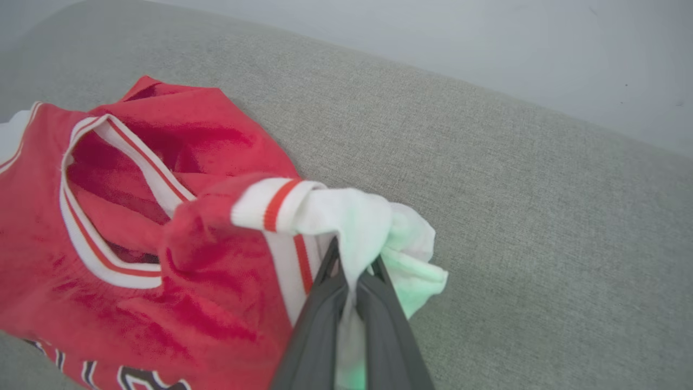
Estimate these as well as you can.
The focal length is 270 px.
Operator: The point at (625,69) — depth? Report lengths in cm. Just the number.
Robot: 30.0
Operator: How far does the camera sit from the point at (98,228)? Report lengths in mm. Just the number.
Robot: 151
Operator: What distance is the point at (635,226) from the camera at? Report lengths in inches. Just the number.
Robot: 7.4
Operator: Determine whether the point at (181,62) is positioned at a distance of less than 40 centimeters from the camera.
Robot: Yes.
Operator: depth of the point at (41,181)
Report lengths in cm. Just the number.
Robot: 16.3
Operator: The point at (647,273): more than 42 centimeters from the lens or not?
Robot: No.
